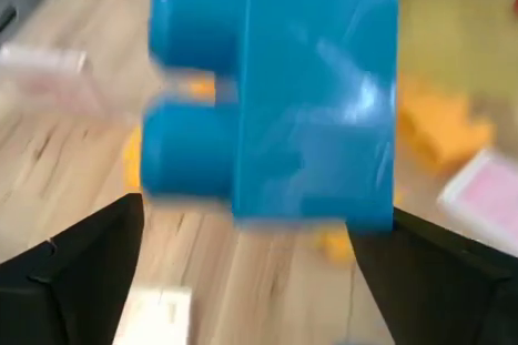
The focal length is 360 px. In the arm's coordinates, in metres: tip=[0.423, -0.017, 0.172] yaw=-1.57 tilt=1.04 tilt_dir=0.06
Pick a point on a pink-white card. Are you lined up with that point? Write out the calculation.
Pink-white card: pixel (514, 207)
Spot straight below the gripper: (249, 212)
Offset right in the image: about 0.195 m
Offset up in the image: about 0.080 m
Image right, in the arm's axes = (cos(yaw), sin(yaw)) = (cos(-1.57), sin(-1.57)) = (0.001, -1.000)
Image up, in the arm's axes = (-sin(yaw), cos(yaw)) = (1.000, 0.001)
Move = offset right * image right + offset up * image up = 0.195 * (0.001, -1.000) + 0.080 * (1.000, 0.001) = (0.080, -0.195) m
Target = tip + move = (0.423, -0.017) + (0.080, -0.195) = (0.503, -0.212) m
Distance to move = sqrt(0.080^2 + (-0.195)^2) = 0.211 m
Lined up (within 0.02 m)? 0.211 >= 0.02, so no
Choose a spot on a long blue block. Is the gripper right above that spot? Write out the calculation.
Long blue block: pixel (274, 17)
Spot straight below the gripper: (249, 212)
Offset right in the image: about 0.009 m
Offset up in the image: about 0.024 m
Image right, in the arm's axes = (cos(yaw), sin(yaw)) = (cos(-1.57), sin(-1.57)) = (0.001, -1.000)
Image up, in the arm's axes = (-sin(yaw), cos(yaw)) = (1.000, 0.001)
Move = offset right * image right + offset up * image up = 0.009 * (0.001, -1.000) + 0.024 * (1.000, 0.001) = (0.024, -0.009) m
Target = tip + move = (0.423, -0.017) + (0.024, -0.009) = (0.447, -0.026) m
Distance to move = sqrt(0.024^2 + (-0.009)^2) = 0.026 m
Lined up (within 0.02 m)? 0.026 >= 0.02, so no
